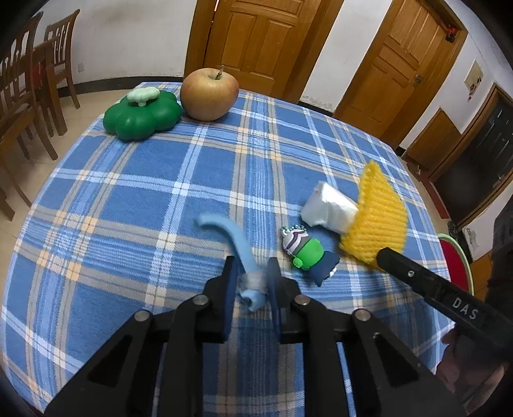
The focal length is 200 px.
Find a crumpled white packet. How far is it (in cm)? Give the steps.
Position in the image: (330, 208)
Opposite edges: (321, 226), (341, 192)
Apparent size = sqrt((341 - 321)^2 + (226 - 192)^2) = 39 px
Physical size: about 3.1 cm
Depth = focal length * physical size / apparent size = 200 * 3.1 / 39 = 15.9 cm
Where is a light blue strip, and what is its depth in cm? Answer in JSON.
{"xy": [239, 239], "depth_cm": 13.2}
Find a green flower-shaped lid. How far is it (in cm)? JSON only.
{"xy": [143, 117], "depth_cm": 16.1}
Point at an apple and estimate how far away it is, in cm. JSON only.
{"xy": [208, 95], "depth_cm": 17.9}
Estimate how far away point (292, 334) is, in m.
0.065
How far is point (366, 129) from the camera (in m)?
1.863
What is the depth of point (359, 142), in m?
0.306
